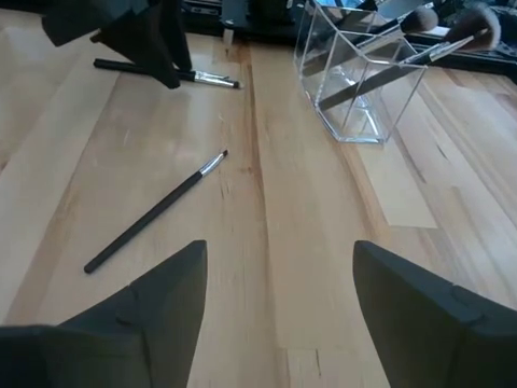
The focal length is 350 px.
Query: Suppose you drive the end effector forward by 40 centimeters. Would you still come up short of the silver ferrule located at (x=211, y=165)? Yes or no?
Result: No.
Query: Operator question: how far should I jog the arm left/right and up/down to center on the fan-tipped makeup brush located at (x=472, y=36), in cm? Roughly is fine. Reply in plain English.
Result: Pointing the fingers straight at the fan-tipped makeup brush located at (x=472, y=36) calls for a shift of 15 centimeters right and 8 centimeters up.
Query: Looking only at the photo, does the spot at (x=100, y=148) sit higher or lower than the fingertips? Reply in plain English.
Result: In the photo, the spot at (x=100, y=148) appears higher than the fingertips.
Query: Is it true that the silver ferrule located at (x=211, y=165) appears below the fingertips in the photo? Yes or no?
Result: No.
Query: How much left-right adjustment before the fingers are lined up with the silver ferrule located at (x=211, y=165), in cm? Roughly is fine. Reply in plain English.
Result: Laterally, the silver ferrule located at (x=211, y=165) lies away from the gripper tips by 4 centimeters left.
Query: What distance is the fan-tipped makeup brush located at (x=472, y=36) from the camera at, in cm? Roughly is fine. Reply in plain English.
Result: Judging by eye, the fan-tipped makeup brush located at (x=472, y=36) is 25 centimeters from the camera.
